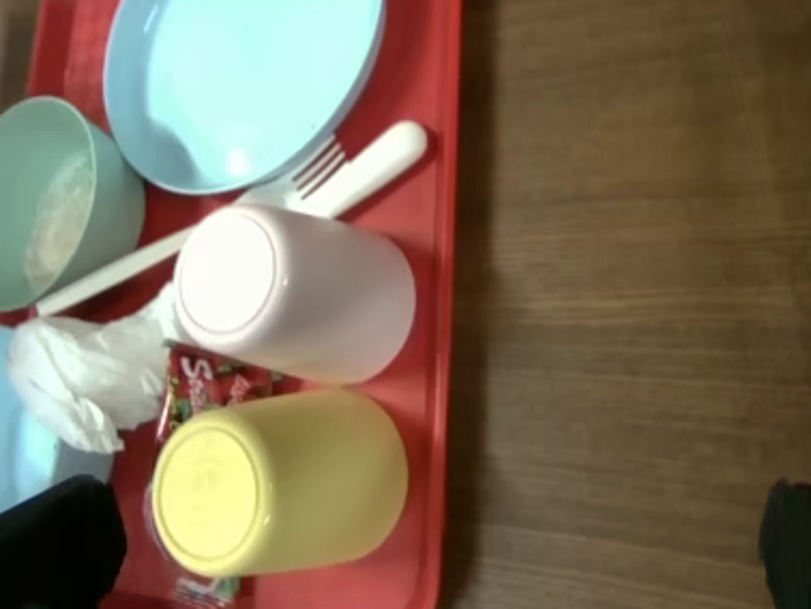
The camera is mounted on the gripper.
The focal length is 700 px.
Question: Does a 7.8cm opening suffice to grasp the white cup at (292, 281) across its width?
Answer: yes

